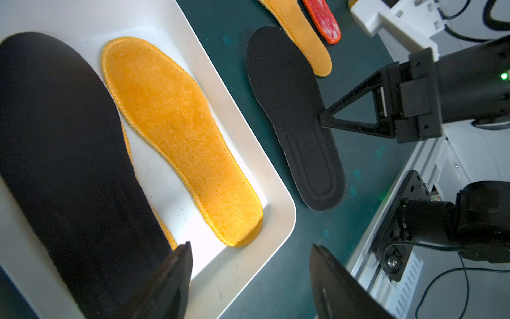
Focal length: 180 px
the plush orange-yellow insole located at (160, 99) in-plane TCP correction	0.092 metres left / 0.055 metres up
gripper advance to level with the black insole located at (280, 72)	0.215 metres
up-down alignment to the black insole located at (280, 72), tool frame	0.072 metres up
sensor-to-plush orange-yellow insole located at (160, 99) distance	0.177 metres
the black insole located at (280, 72) left/right from fingers	0.040 metres right
